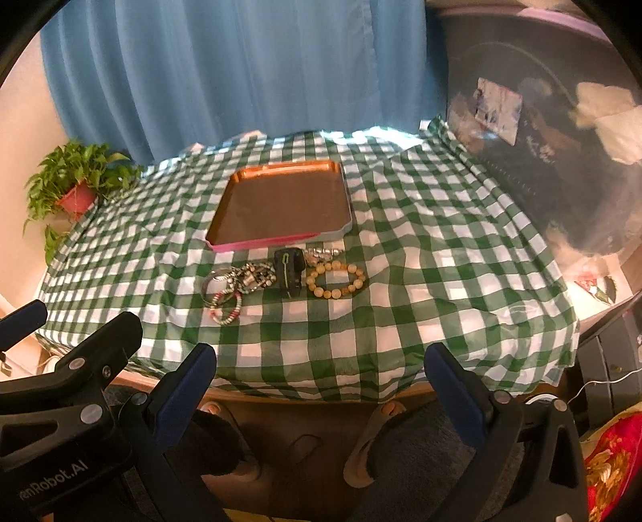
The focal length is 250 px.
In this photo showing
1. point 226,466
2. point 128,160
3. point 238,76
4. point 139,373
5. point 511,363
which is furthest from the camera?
point 128,160

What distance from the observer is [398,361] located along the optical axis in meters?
0.260

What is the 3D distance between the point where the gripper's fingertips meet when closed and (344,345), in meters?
0.149

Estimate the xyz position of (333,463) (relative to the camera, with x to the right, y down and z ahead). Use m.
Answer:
(0.041, 0.560, 0.565)

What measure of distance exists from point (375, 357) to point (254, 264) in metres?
0.214

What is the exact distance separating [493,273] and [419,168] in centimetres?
31.2

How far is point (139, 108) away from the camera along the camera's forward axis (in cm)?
46.5

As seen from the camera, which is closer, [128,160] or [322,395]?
[322,395]

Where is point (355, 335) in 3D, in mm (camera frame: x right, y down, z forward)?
(41, 72, 273)

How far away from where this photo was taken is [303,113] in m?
0.570

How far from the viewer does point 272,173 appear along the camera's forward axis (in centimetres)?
53.0

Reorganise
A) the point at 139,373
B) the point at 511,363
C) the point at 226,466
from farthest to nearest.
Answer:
the point at 226,466 > the point at 139,373 > the point at 511,363

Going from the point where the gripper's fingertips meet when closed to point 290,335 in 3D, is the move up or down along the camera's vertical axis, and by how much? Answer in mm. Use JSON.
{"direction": "down", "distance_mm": 38}

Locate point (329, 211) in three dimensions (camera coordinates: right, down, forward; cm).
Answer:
(1.7, -10.7, 42.6)

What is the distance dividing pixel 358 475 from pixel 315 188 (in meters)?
0.716

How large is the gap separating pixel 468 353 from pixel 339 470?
57.7 centimetres

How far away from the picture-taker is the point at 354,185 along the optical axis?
470 millimetres

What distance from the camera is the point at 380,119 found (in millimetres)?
572

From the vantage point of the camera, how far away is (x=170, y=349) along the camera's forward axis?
284 millimetres

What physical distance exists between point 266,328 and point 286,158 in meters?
0.447

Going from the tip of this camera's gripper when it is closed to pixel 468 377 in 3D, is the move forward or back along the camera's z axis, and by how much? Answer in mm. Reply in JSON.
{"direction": "back", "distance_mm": 52}

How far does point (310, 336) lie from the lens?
283 mm

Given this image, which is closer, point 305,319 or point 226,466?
point 305,319

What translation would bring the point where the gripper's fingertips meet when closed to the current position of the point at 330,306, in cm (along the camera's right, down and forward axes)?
(1.3, 0.7, 18.2)

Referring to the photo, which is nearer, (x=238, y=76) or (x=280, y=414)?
(x=238, y=76)

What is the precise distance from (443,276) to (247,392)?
33.6 centimetres

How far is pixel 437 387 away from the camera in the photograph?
92 millimetres
